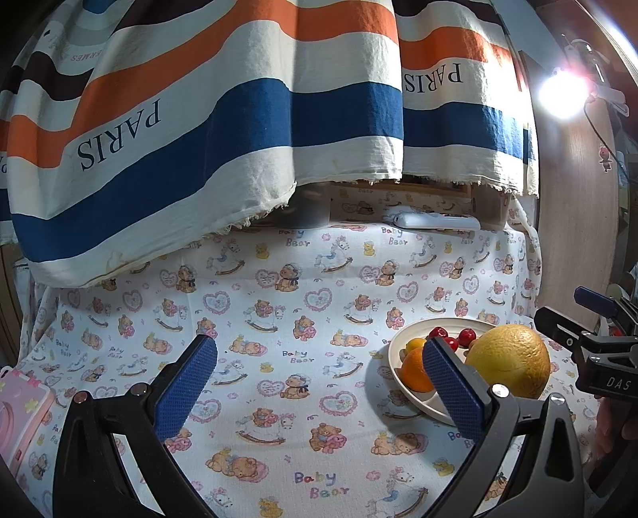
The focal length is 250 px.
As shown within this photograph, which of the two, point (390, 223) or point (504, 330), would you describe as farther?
point (390, 223)

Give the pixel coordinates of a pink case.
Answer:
[20,414]

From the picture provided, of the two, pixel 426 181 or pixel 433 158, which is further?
pixel 426 181

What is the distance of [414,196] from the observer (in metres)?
0.44

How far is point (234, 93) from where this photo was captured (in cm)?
15.2

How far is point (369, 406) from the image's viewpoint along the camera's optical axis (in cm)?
20.1

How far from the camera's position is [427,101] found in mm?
292

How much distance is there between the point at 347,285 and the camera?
315 millimetres

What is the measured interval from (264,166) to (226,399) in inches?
8.48

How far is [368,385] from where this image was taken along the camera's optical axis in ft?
0.75

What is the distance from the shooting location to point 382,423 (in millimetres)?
179

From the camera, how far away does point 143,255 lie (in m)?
0.20

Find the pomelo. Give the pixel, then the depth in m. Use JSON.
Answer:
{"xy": [509, 360], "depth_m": 0.135}

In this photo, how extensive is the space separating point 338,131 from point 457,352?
29.6 cm

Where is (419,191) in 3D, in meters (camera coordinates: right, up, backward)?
(0.204, 0.150, -0.445)

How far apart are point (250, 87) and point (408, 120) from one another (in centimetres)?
26.7

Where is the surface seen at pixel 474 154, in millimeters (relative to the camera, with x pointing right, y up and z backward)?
(207, 148, -250)

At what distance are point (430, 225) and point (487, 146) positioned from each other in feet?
0.47
